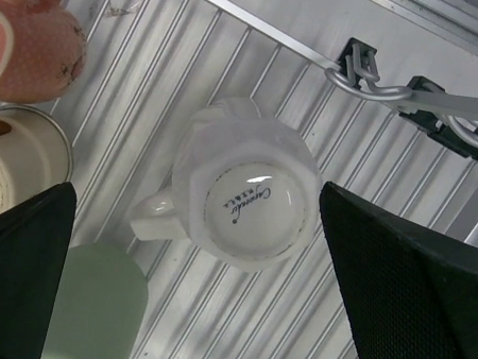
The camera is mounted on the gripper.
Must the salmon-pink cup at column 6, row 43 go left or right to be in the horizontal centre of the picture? Right
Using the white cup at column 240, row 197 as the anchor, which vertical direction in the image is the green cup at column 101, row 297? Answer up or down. Down
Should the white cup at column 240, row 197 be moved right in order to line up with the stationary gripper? No
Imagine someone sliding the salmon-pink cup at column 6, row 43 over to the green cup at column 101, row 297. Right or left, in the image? Right
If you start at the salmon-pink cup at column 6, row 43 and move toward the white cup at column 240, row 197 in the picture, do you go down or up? Down
